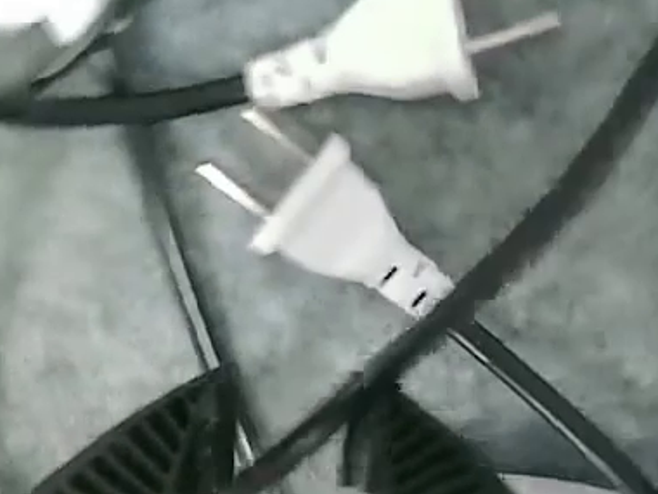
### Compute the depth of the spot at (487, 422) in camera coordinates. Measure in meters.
0.156m

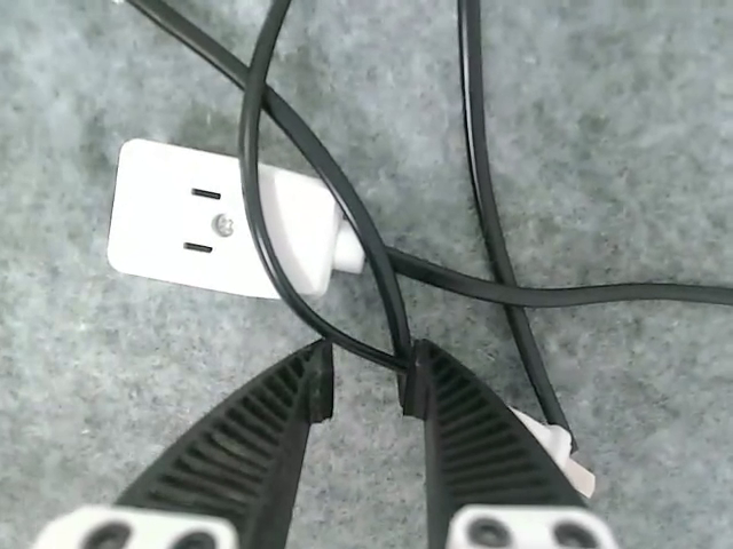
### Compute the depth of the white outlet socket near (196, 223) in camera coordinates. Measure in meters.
0.114m

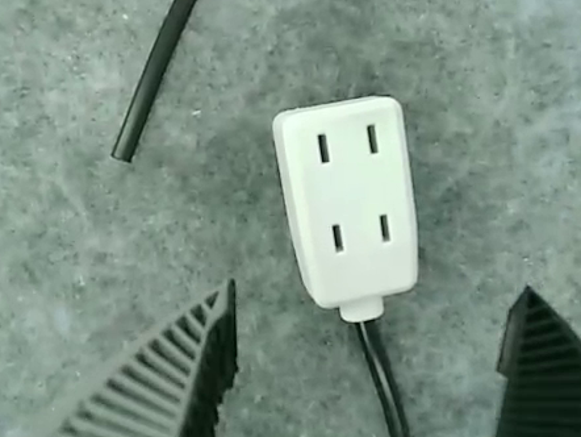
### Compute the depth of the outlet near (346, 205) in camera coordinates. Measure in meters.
0.142m

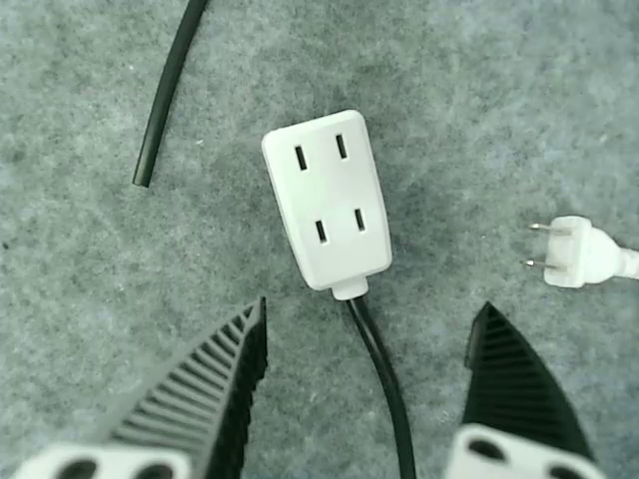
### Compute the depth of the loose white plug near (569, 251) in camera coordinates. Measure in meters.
0.156m

